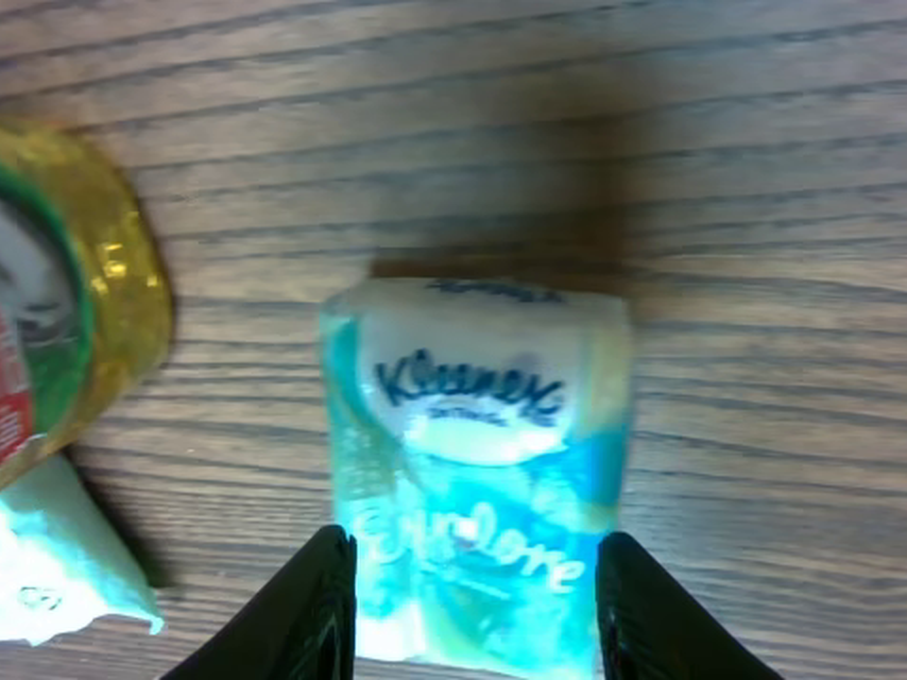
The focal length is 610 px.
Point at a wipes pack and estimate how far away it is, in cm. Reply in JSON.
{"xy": [477, 367], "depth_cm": 9.5}
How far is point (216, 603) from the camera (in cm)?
16.2
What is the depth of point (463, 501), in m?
0.099
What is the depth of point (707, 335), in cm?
11.9
